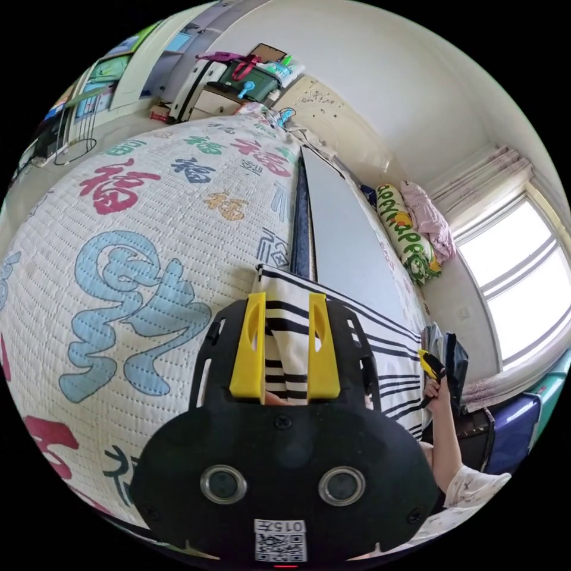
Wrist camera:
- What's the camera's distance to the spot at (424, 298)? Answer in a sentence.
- I'd say 137.7 centimetres.
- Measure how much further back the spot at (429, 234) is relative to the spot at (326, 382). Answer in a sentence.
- The spot at (429, 234) is 99.9 centimetres farther back.
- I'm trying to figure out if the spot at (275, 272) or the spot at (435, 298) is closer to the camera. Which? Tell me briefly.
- Going with the spot at (275, 272).
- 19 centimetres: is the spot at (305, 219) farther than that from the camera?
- Yes.
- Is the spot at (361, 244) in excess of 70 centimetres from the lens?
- No.
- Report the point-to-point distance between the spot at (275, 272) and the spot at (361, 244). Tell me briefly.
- roughly 44.7 centimetres
